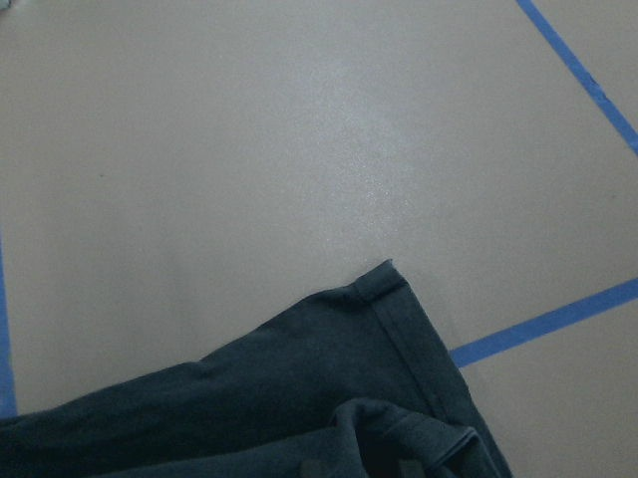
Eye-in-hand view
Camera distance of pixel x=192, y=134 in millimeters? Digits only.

312

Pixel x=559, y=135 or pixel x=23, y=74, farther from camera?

pixel x=23, y=74

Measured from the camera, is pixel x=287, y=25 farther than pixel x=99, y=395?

Yep

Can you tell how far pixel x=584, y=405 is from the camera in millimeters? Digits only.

231

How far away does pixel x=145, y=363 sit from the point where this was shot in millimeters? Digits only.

254

